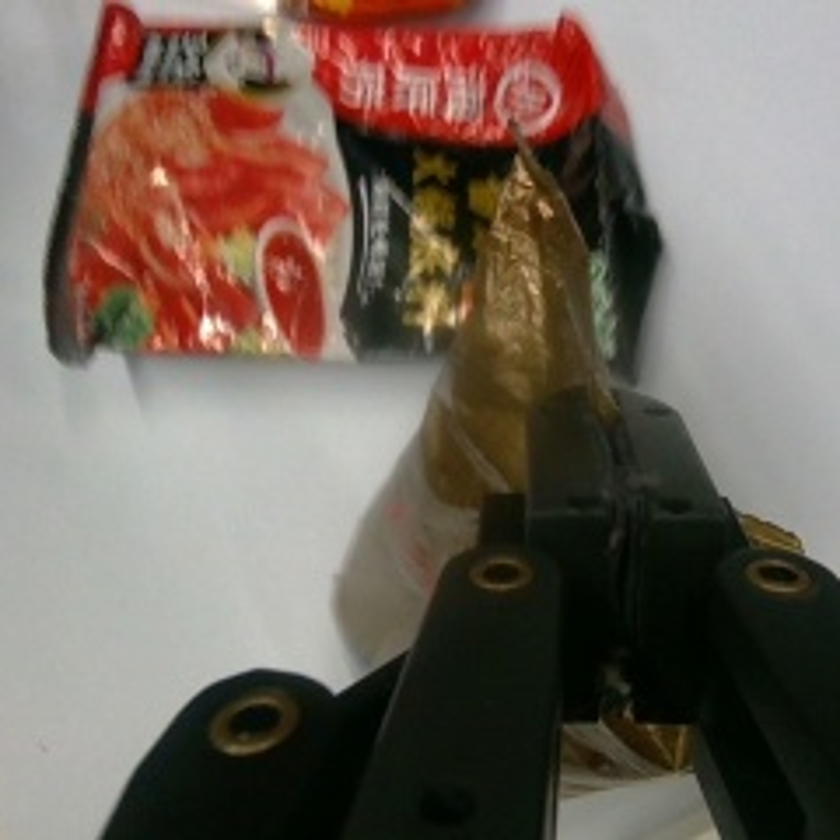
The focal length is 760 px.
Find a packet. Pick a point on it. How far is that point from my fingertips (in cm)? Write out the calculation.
Where the fingertips would meet: pixel (580, 463), depth ≈ 11.2 cm
Packet: pixel (292, 152), depth ≈ 27.8 cm
Ahead = object depth - fingertip depth = 27.8 - 11.2 = 16.6 cm
Right of the fingertips ≈ -9.2 cm
Down from the fingertips ≈ -10.4 cm
Straight-line distance = sqrt(ahead^2 + right^2 + down^2) = sqrt(16.6^2 + (-9.2)^2 + (-10.4)^2) = 21.6 cm
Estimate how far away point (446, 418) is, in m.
0.12
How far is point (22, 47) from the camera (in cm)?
33.1
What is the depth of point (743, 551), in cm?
7.8
